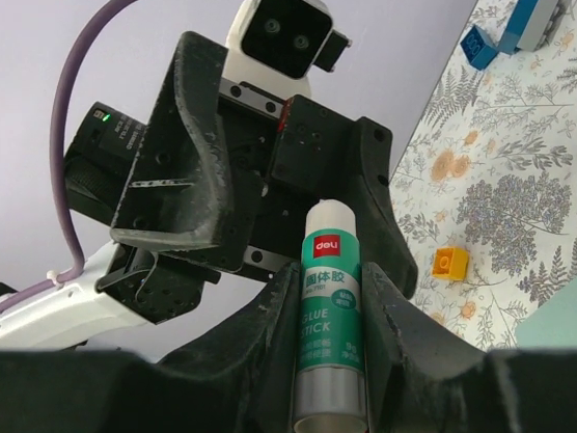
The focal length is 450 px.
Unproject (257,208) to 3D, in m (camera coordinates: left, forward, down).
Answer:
(0.014, 0.223, -0.004)

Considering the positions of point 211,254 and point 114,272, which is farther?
point 114,272

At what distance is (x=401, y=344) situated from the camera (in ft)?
0.26

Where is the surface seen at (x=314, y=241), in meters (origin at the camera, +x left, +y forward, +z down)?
(-0.009, 0.146, 0.008)

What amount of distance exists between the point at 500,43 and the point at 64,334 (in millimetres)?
538

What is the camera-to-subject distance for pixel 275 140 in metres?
0.24

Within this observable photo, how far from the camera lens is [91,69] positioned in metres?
0.67

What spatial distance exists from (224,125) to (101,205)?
107 mm

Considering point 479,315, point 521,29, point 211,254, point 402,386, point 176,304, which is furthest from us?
point 521,29

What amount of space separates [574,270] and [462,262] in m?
0.13

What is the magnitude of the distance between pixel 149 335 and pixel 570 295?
26.48 inches

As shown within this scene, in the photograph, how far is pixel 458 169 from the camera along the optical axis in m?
0.54

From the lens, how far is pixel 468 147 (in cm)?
53.7

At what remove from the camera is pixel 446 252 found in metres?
0.47

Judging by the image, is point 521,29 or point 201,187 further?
point 521,29

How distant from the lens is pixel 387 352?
0.08 metres

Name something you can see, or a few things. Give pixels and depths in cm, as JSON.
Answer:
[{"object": "yellow block", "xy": [448, 264], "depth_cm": 46.5}, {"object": "green glue stick", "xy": [331, 305], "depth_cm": 12.6}]

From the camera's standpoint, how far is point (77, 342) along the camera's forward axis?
413mm
